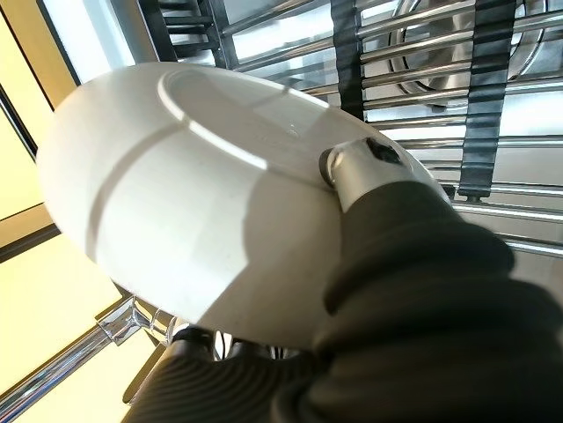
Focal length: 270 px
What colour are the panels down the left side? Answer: They're pale yellow.
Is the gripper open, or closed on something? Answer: It's closed on the rim of a dish.
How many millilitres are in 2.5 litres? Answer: 2500 millilitres
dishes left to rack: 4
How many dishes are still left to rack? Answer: There are 4 dishes left to rack.
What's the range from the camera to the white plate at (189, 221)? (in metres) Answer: In this image, the depth of the white plate at (189, 221) is roughly 0.084 m.
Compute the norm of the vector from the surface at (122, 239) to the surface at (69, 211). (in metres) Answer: The surface at (122, 239) and the surface at (69, 211) sit about 0.022 m from each other.
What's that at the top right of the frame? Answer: It's a rack made of metal bars with black strips across them.
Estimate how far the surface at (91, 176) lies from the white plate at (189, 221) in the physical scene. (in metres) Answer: The direct distance between the white plate at (189, 221) and the surface at (91, 176) works out to 0.034 m.
